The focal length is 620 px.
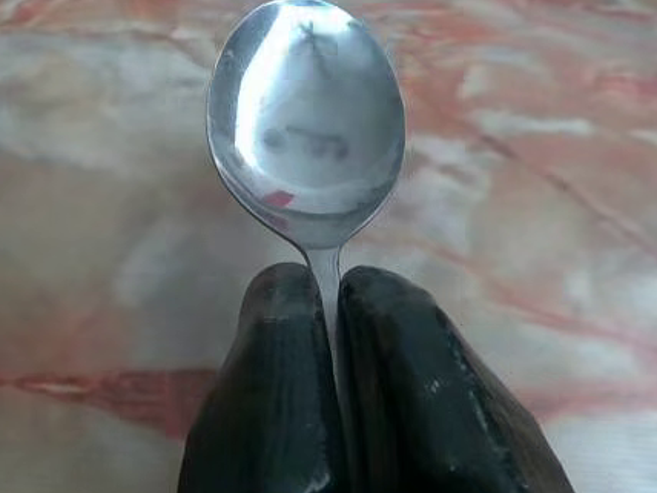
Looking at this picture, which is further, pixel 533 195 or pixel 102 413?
pixel 533 195

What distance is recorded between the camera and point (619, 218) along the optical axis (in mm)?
168

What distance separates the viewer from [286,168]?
128 mm

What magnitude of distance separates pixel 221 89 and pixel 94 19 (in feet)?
0.400

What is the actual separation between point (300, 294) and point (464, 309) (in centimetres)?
6.1

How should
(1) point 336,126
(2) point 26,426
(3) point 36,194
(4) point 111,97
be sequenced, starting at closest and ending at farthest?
(2) point 26,426 < (1) point 336,126 < (3) point 36,194 < (4) point 111,97

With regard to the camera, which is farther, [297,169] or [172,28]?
[172,28]

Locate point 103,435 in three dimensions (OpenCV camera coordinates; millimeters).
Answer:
(-42, 35, 111)

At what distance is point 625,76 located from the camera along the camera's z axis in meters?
0.220

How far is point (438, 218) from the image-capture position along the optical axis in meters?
0.161

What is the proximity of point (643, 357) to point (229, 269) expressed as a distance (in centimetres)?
9.1

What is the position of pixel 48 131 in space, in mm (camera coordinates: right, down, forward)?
(-81, -33, 171)

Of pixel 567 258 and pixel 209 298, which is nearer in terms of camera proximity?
pixel 209 298

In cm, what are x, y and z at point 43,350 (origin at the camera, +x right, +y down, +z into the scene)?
(-5.9, 2.2, 12.2)

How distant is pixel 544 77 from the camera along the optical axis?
0.215m

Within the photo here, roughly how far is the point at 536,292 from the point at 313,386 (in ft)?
0.311

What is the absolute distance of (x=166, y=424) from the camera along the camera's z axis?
11.4 cm

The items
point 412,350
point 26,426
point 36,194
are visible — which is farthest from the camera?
point 36,194

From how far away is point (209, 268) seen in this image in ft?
0.463

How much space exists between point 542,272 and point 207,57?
0.127m

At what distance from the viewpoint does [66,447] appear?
109 millimetres

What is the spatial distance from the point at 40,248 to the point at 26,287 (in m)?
0.012

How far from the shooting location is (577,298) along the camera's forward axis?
14.7 centimetres
